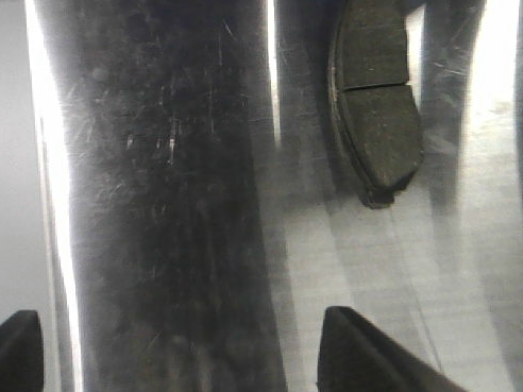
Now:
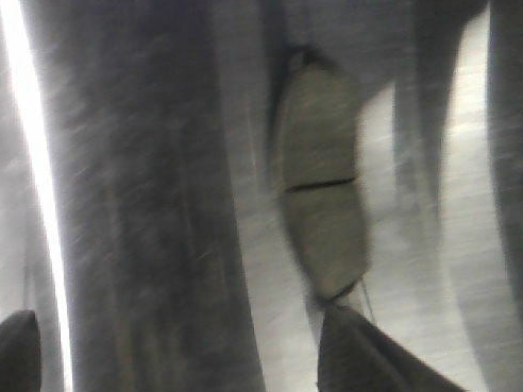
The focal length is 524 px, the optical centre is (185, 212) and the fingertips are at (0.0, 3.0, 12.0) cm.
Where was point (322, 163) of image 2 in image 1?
[375, 68]
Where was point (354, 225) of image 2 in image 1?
[409, 122]
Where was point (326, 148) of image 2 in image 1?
[378, 54]
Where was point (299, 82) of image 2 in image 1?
out of view
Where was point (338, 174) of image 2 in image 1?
[389, 78]
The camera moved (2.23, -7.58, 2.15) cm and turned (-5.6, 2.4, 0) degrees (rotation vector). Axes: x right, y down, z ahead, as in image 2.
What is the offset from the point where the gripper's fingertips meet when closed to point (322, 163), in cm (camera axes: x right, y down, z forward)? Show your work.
Match in image 1: (375, 68)
Lens distortion: small
With the camera's turn undone = (375, 68) rotated by (5.6, -2.4, 0) degrees = (356, 14)
Disparity in y = 14 - 163 = -149 px
Pixels from centre = 14 - 212 = -198 px
Depth = (focal length * move down - pixels from centre * move ahead) / disparity = (524 * (-7.58) - (-198) * 2.15) / (-149) = (-3971.92 - (-425.7)) / (-149) = -3546.22 / (-149) = 23.8 cm
Right of the camera = (x - centre x) * depth / focal length = (322 - 185) * 23.8 / 524 = 6.2 cm
Down from the camera = (y - centre y) * depth / focal length = (163 - 212) * 23.8 / 524 = -2.2 cm
Offset = (right, down, depth) - fingertips = (6.2, -2.2, 23.8) - (0.0, 3.0, 12.0) = (6.2, -5.2, 11.8) cm
Between the fingers? no
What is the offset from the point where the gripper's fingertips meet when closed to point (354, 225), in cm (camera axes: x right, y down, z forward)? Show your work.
Match in image 1: (409, 122)
Lens distortion: small
With the camera's turn undone = (409, 122) rotated by (5.6, -2.4, 0) degrees = (388, 70)
Disparity in y = 70 - 225 = -155 px
Pixels from centre = 70 - 212 = -142 px
Depth = (focal length * move down - pixels from centre * move ahead) / disparity = (524 * (-7.58) - (-142) * 2.15) / (-155) = (-3971.92 - (-305.3)) / (-155) = -3666.62 / (-155) = 23.7 cm
Right of the camera = (x - centre x) * depth / focal length = (354 - 185) * 23.7 / 524 = 7.6 cm
Down from the camera = (y - centre y) * depth / focal length = (225 - 212) * 23.7 / 524 = 0.6 cm
Offset = (right, down, depth) - fingertips = (7.6, 0.6, 23.7) - (0.0, 3.0, 12.0) = (7.6, -2.4, 11.7) cm
Between the fingers? no
